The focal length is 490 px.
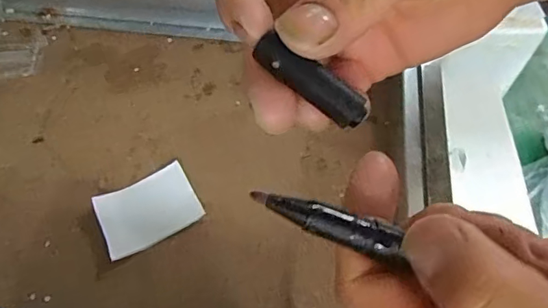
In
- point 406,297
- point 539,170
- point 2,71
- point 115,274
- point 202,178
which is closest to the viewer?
point 406,297

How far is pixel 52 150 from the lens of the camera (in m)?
0.287

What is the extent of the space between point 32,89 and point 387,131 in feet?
0.743

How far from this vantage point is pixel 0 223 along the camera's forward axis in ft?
0.861

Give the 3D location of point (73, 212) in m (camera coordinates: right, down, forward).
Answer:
(-0.111, 0.032, 0.268)

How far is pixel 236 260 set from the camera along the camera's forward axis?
0.252 m

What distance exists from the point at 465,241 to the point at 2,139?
269 mm

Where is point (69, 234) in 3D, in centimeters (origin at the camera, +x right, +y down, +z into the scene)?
(-11.1, 4.3, 26.1)

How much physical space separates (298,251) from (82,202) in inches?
4.82

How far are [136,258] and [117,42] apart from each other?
15.6 centimetres

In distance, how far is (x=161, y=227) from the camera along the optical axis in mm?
261

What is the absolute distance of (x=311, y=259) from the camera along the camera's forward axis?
0.252m

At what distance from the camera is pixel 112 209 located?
10.37 inches

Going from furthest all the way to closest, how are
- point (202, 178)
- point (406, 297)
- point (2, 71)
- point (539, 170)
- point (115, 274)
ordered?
point (539, 170), point (2, 71), point (202, 178), point (115, 274), point (406, 297)

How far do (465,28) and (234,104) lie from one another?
0.152 meters

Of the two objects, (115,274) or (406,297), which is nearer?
(406,297)

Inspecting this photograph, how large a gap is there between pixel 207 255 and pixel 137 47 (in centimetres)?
15.7

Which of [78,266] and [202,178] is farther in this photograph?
[202,178]

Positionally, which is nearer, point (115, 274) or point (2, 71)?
point (115, 274)

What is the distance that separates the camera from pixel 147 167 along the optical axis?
0.281 meters

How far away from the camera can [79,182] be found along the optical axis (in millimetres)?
277

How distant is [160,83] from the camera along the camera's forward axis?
0.313 meters

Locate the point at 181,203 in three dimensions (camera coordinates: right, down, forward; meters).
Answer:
(-0.051, 0.027, 0.268)
